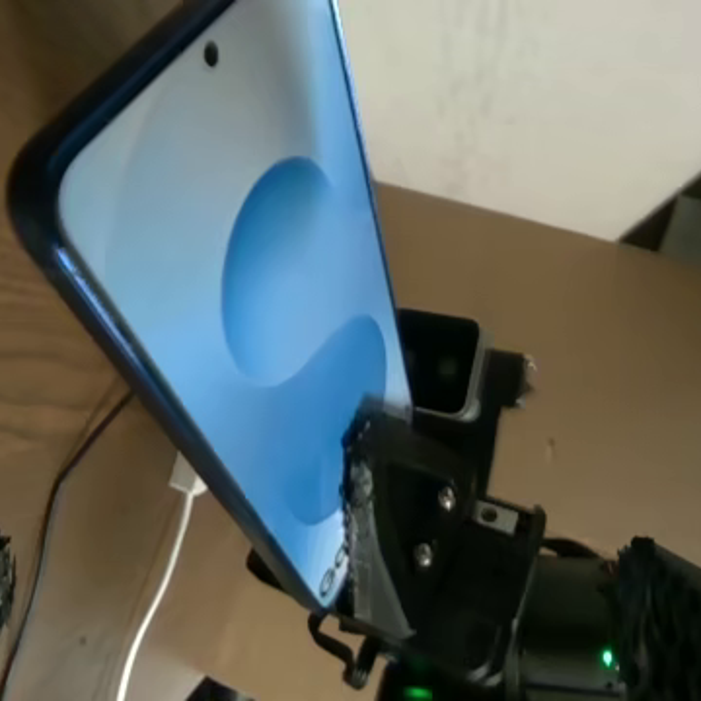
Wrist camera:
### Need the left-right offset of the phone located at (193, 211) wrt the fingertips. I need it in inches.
left 0.6

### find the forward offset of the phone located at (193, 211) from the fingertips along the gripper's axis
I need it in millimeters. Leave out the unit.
20

